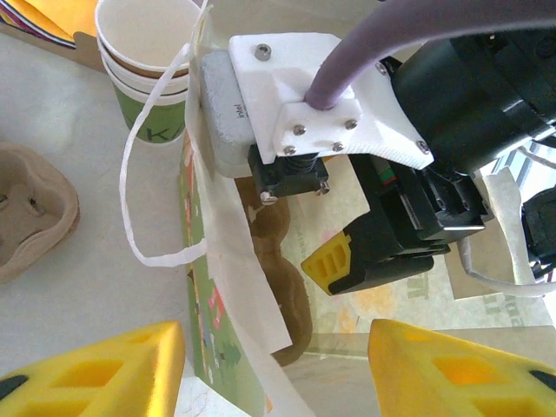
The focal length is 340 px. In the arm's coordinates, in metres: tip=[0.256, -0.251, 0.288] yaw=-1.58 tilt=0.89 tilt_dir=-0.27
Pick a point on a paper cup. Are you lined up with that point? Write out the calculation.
Paper cup: pixel (143, 32)
Going straight down, the gripper lands at: (192, 348)
Gap right in the image ≈ -0.068 m
Gap up in the image ≈ 0.226 m
Image right, in the arm's axes = (cos(yaw), sin(yaw)) = (cos(-1.58), sin(-1.58)) = (-0.009, -1.000)
Image up, in the arm's axes = (-sin(yaw), cos(yaw)) = (1.000, -0.009)
Move = gap right × image right + gap up × image up = -0.068 × (-0.009, -1.000) + 0.226 × (1.000, -0.009) = (0.227, 0.066) m
New position = tip + move = (0.256, -0.251) + (0.227, 0.066) = (0.483, -0.185) m
Length of the move = √(0.227² + 0.066²) = 0.236 m
Lined up (within 0.02 m)? 0.236 ≥ 0.02, so no
